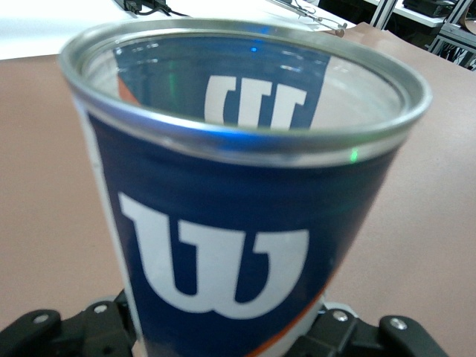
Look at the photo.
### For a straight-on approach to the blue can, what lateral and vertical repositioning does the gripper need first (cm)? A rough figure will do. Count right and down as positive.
[1, -8]

